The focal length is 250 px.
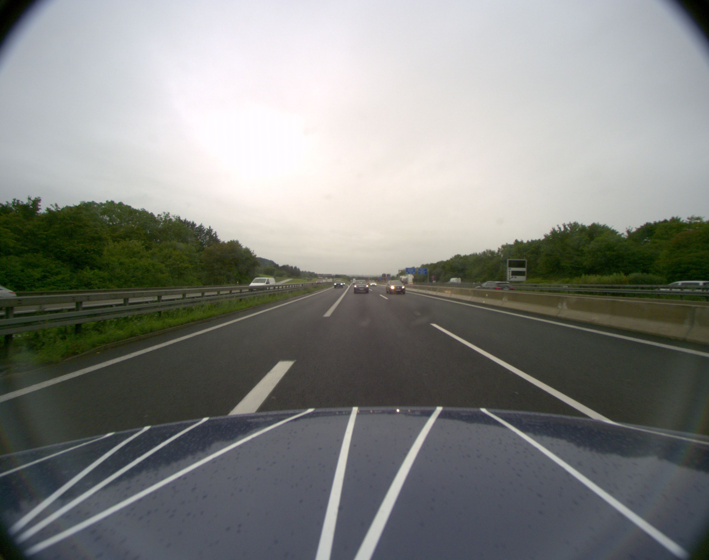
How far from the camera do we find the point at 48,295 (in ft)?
55.7

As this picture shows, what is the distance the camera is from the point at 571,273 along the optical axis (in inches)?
2155

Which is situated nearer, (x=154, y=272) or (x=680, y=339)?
(x=680, y=339)

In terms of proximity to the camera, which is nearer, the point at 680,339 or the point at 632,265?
the point at 680,339

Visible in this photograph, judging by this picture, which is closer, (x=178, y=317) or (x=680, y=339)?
(x=680, y=339)

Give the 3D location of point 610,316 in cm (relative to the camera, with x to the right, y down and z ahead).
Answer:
(759, 101, 743)

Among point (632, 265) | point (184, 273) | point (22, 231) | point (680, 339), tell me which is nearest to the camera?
point (680, 339)

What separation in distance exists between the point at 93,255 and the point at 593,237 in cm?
8073

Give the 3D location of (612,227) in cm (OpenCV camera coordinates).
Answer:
(5215, -1129, 5072)

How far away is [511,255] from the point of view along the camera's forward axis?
70.5 meters

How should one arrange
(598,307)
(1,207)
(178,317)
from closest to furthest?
1. (598,307)
2. (178,317)
3. (1,207)

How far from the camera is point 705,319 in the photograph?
17.7ft

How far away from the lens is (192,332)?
865cm

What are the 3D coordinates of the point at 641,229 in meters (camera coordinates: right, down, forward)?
(55.13, -10.21, 48.10)

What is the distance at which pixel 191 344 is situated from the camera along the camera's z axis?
6.96m

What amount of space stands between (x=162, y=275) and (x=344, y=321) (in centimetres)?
2984

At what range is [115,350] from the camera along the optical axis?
21.2 ft

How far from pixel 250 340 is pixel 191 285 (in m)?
34.6

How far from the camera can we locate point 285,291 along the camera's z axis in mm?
24197

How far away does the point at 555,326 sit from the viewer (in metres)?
8.23

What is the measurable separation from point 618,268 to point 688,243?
790cm

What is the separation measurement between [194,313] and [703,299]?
101 ft

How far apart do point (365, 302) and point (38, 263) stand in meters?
25.9
